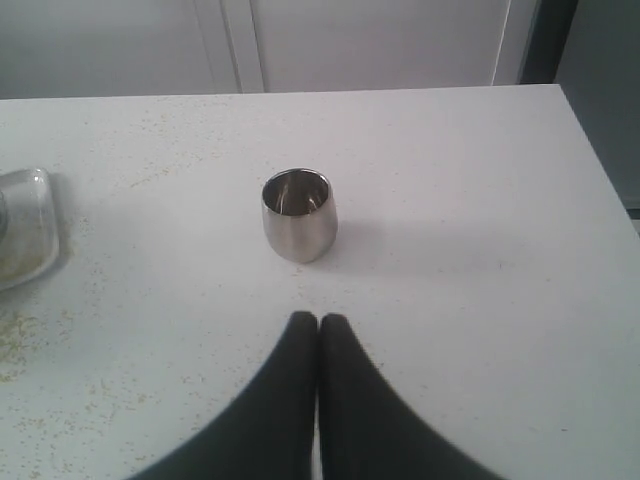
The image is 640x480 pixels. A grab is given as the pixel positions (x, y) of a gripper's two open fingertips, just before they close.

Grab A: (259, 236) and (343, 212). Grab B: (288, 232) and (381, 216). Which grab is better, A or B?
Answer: A

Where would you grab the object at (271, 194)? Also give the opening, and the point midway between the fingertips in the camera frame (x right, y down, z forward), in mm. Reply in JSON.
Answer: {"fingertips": [[254, 221], [344, 207]], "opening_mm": 90, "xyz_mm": [-19, -6, 485]}

